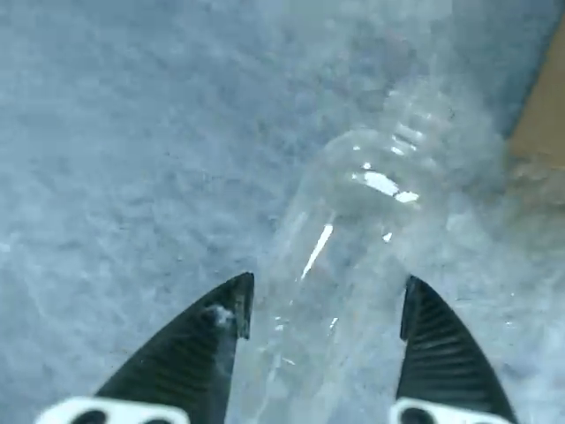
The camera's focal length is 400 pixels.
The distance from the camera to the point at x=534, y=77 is 12 cm.
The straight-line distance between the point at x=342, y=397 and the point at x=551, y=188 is 11 cm.
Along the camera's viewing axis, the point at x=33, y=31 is 13 cm out.
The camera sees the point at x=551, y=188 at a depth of 13 cm.
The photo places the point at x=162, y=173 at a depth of 14 cm.
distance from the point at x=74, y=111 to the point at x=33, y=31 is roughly 3 cm
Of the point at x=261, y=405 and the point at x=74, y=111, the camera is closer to the point at x=74, y=111.
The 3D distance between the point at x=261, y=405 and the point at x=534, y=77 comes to 15 cm.
